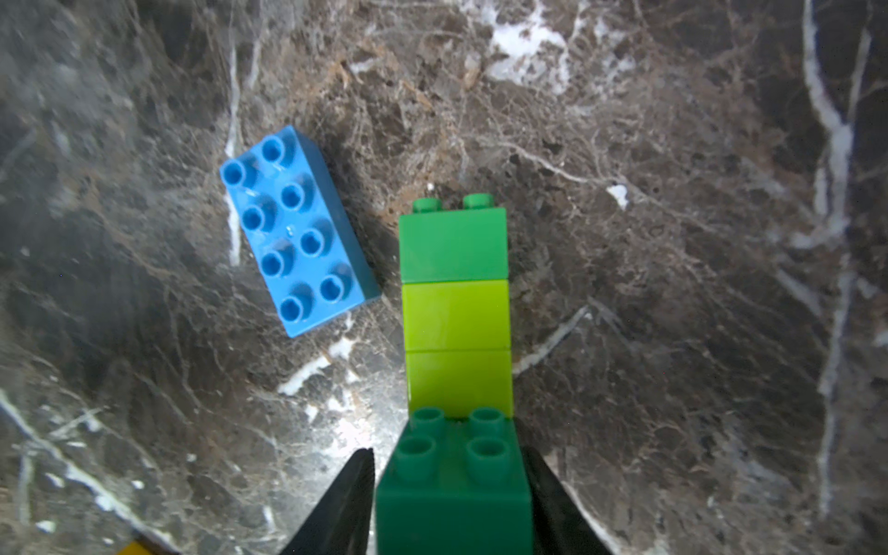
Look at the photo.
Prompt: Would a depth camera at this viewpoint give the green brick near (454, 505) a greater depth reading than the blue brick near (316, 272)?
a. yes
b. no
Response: b

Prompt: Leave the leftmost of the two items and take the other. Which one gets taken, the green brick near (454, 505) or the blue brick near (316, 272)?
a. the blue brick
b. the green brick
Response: b

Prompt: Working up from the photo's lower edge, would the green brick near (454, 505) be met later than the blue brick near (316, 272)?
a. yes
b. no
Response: b

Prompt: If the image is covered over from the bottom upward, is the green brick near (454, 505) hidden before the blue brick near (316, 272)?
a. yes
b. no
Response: a

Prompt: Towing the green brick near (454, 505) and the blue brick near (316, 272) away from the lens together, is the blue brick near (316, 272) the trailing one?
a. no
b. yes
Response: a

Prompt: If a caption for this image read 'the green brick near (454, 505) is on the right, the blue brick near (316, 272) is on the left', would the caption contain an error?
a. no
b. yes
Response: a

